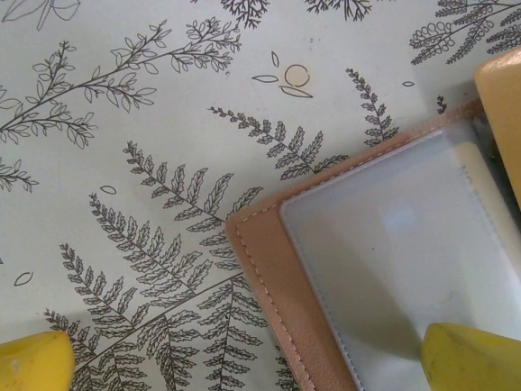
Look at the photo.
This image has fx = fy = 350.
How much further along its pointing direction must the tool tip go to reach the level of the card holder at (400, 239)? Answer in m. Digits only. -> 0.020
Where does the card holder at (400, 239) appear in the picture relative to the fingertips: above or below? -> above
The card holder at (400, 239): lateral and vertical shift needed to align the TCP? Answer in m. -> right 0.045, up 0.021
